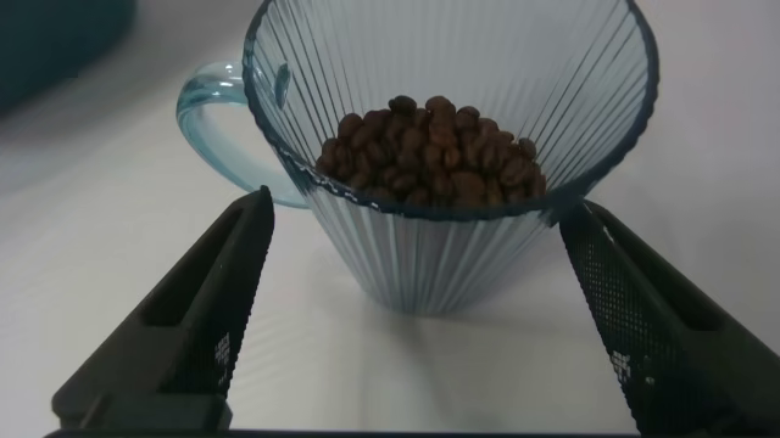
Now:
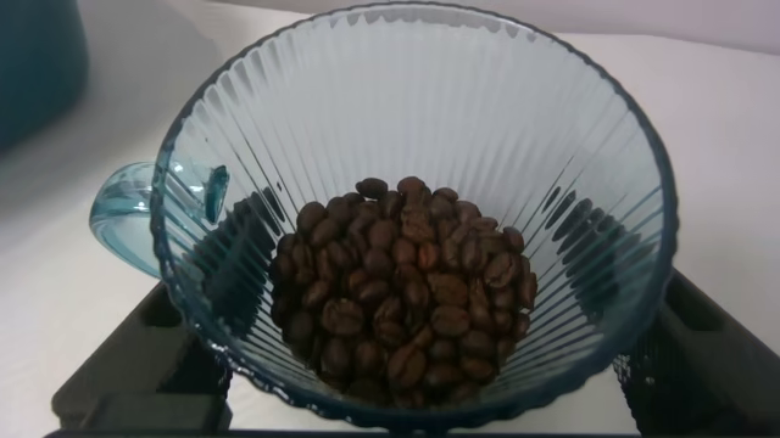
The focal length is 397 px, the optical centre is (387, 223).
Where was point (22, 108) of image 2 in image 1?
[83, 37]
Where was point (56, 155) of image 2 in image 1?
[112, 82]
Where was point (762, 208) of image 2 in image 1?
[765, 141]
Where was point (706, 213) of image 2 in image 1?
[710, 144]
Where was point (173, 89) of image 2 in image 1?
[213, 23]
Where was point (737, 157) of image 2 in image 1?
[749, 94]
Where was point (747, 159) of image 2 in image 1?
[758, 96]
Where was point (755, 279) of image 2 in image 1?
[748, 203]
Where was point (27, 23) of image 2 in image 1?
out of view
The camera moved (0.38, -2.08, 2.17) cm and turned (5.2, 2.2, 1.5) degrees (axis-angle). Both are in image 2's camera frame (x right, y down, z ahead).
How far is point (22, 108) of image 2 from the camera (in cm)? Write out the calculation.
Same point in image 1: (83, 37)
Lens distortion: small
Corrected for the turn = (83, 37) rotated by (-5.2, -2.2, -1.5) degrees = (66, 82)
Disparity in x = 66 - 22 = 44 px
Pixels from centre = 66 - 387 = -321 px
Depth = (focal length * move right - pixels from centre * move ahead) / disparity = (397 * 0.38 - (-321) * 2.17) / 44 = (150.86 - (-696.57)) / 44 = 847.43 / 44 = 19.3 cm
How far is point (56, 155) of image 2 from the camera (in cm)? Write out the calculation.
Same point in image 1: (112, 82)
Lens distortion: small
Corrected for the turn = (112, 82) rotated by (-5.2, -2.2, -1.5) degrees = (94, 125)
Disparity in x = 94 - 56 = 38 px
Pixels from centre = 94 - 387 = -293 px
Depth = (focal length * move right - pixels from centre * move ahead) / disparity = (397 * 0.38 - (-293) * 2.17) / 38 = (150.86 - (-635.81)) / 38 = 786.67 / 38 = 20.7 cm
